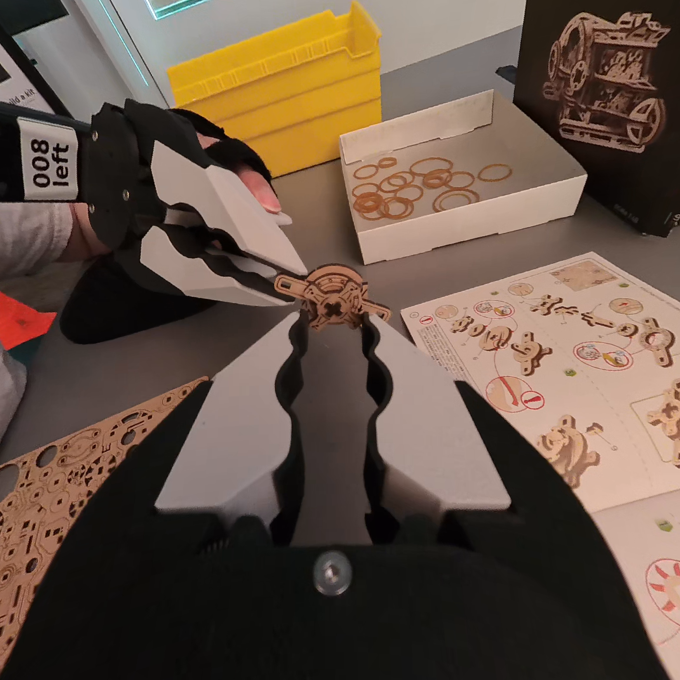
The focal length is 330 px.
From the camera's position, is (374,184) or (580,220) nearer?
(580,220)

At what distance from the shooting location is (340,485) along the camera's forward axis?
7.23 inches

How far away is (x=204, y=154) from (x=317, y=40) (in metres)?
0.459

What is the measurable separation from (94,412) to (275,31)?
1.729 ft

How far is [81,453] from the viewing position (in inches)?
9.23

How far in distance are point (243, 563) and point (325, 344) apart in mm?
196

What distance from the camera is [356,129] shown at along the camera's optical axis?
0.382 metres

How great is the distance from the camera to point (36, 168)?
0.172m

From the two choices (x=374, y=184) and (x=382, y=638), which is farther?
(x=374, y=184)

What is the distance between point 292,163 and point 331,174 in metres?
0.052

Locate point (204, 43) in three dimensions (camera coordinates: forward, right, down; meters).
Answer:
(2.081, -0.845, -1.856)

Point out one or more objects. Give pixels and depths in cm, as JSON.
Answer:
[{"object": "yellow bin", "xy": [284, 87], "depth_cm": 33.8}, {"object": "small round wooden assembly", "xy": [334, 301], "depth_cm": 14.6}, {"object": "printed instruction sheet", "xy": [584, 352], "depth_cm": 17.9}, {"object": "black kit box", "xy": [627, 74], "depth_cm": 21.0}]

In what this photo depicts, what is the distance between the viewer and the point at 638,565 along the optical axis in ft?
0.444

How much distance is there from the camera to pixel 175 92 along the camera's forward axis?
0.487 meters

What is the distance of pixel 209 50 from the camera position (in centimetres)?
210.6

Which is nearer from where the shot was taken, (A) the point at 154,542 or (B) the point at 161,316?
(A) the point at 154,542

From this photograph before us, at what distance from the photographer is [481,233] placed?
26.7 centimetres

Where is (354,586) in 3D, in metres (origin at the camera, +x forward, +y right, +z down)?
(0.049, 0.002, 0.036)
